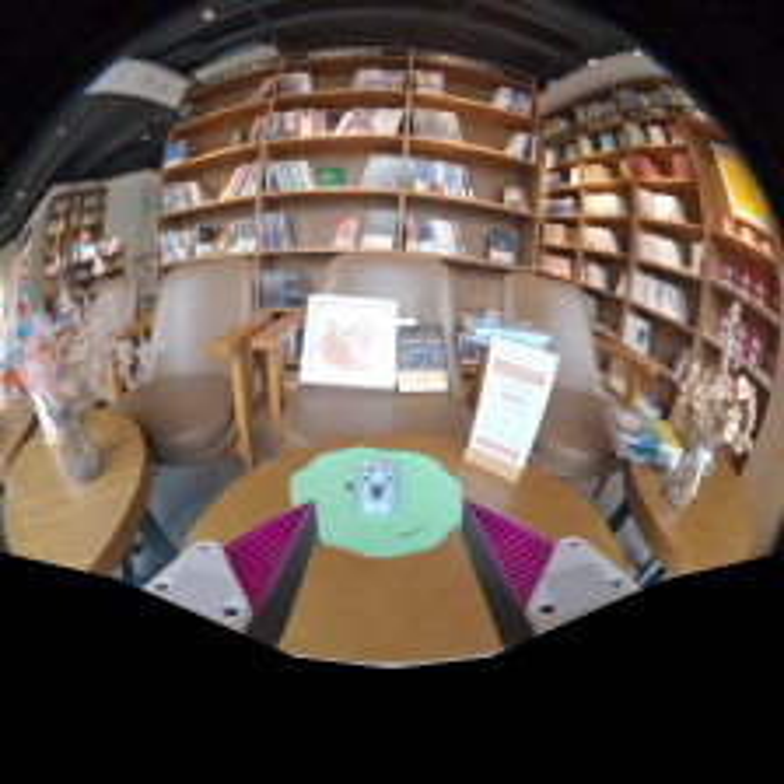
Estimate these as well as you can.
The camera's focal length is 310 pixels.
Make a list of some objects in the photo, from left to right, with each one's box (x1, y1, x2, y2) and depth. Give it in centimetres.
- brown leather chair: [108, 259, 273, 469]; 77.5 cm
- brown leather chair: [252, 252, 472, 455]; 101.7 cm
- stack of books: [259, 214, 294, 248]; 161.4 cm
- stack of books: [266, 161, 315, 192]; 144.6 cm
- green placemat: [290, 448, 462, 556]; 42.3 cm
- white framed picture: [301, 294, 399, 388]; 95.0 cm
- stack of books: [360, 154, 402, 189]; 147.2 cm
- stack of books: [406, 214, 466, 256]; 169.9 cm
- stack of books: [406, 158, 472, 200]; 149.9 cm
- white sign with stand: [462, 336, 560, 483]; 42.7 cm
- brown leather chair: [500, 273, 658, 480]; 77.1 cm

